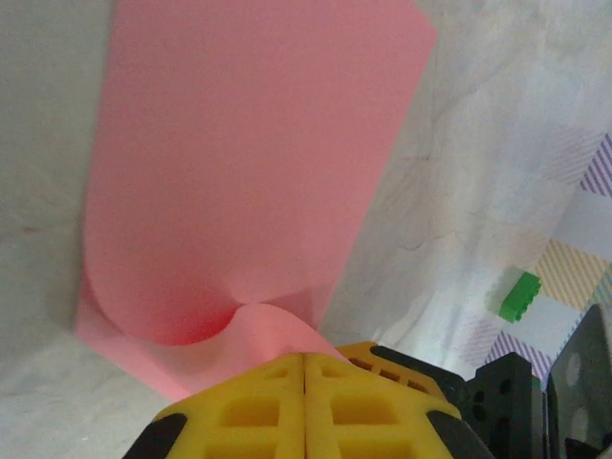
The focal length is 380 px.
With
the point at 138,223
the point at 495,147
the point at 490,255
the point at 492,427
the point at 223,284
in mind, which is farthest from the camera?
the point at 490,255

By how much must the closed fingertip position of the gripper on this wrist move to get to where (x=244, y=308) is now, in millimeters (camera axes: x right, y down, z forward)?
(-19, -10, 30)

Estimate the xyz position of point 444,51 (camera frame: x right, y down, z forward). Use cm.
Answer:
(5.5, -6.9, 14.2)

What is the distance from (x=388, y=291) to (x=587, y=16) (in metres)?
0.227

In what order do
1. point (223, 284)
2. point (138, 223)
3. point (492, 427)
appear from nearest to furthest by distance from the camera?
point (138, 223), point (223, 284), point (492, 427)

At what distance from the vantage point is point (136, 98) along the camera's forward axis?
0.241 feet

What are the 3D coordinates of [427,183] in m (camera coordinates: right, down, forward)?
(0.061, -0.023, 0.180)

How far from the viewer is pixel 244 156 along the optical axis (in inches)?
3.84

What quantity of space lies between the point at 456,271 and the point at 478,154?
0.099 meters

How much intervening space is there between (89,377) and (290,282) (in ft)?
0.221

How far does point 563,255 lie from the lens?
1.922 feet

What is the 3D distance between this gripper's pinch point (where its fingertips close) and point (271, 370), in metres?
0.016

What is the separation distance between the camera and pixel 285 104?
10.0cm

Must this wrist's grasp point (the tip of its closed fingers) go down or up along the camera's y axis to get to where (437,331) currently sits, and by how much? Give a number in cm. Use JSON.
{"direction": "down", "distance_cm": 4.8}

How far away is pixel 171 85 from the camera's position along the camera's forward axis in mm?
77

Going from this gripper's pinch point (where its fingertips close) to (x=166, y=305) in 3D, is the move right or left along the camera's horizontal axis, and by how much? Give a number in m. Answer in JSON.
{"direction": "left", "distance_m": 0.037}

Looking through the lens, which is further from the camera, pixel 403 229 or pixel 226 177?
pixel 403 229

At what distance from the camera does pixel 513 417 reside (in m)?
0.134

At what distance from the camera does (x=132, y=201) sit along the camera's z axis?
3.21 inches

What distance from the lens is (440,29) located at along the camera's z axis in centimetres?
13.5

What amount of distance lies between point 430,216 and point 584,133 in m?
0.325

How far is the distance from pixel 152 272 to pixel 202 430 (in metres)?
0.046

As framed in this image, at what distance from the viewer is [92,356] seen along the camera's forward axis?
91 millimetres

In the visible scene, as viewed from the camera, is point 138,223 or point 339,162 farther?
point 339,162

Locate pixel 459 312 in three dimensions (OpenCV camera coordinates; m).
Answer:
(0.143, 0.073, 0.336)

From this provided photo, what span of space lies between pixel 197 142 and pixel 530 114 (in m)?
0.244
